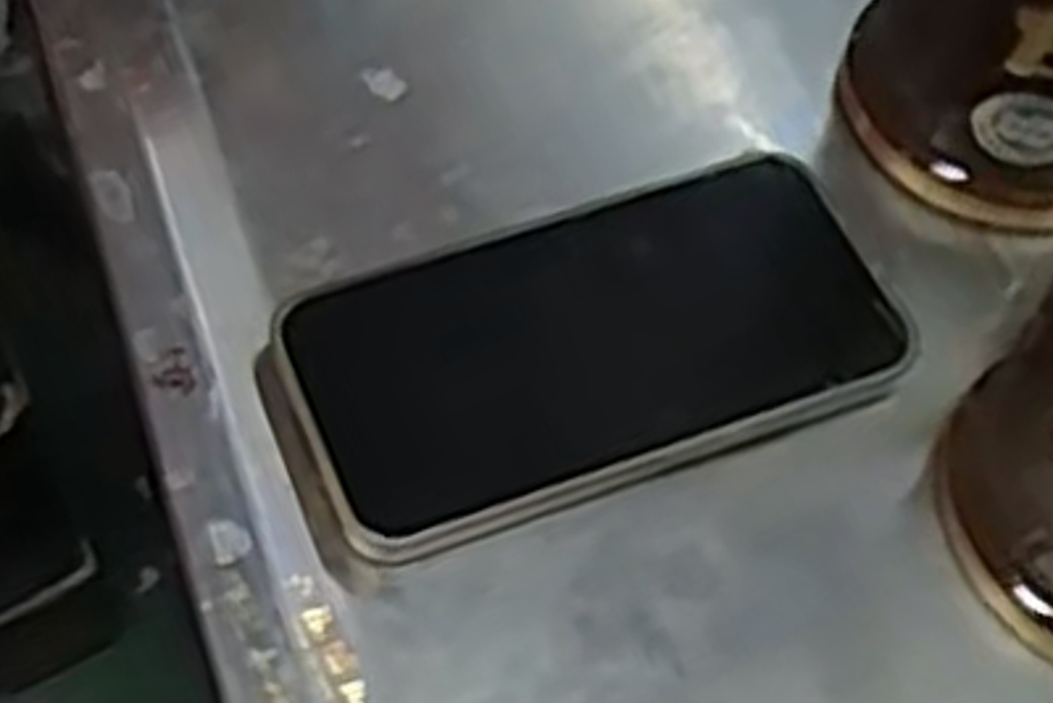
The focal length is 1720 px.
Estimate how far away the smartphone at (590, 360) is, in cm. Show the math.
Edges: (304, 448), (859, 255)
Real size across the view ≈ 15.5 cm
Size in pixels = sqrt((859 - 304)^2 + (448 - 255)^2) = 588 px
Distance = focal length * real size / size in pixels = 1720 * 15.5 / 588 = 45.3 cm
